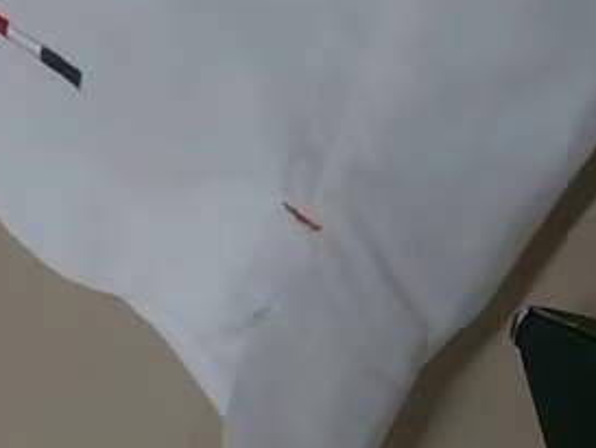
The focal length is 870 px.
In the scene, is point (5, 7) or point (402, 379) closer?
point (402, 379)

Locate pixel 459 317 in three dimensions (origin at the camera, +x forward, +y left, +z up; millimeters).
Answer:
(114, -20, -12)

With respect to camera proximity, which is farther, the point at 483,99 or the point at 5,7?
the point at 5,7

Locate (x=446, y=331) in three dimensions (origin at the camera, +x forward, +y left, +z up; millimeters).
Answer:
(115, -19, -14)

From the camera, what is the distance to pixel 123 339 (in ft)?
0.55

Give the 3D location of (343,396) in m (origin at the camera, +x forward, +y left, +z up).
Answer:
(0.119, -0.006, -0.024)

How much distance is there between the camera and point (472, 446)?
11.1cm

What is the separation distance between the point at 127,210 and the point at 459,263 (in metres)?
0.07

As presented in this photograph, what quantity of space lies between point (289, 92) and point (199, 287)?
0.04 meters

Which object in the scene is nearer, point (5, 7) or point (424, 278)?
point (424, 278)

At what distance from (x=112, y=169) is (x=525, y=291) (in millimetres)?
86

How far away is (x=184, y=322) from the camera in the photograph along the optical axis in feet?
0.49

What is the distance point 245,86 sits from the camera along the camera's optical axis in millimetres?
140

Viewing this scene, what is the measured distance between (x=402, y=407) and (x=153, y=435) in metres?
0.05

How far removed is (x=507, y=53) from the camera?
0.356 ft

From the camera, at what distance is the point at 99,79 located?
165 millimetres

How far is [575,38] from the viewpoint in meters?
0.11

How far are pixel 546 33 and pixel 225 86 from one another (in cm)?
5.4

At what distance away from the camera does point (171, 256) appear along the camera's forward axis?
6.05 inches

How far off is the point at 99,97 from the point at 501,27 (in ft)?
0.28

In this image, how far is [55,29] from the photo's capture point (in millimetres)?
171
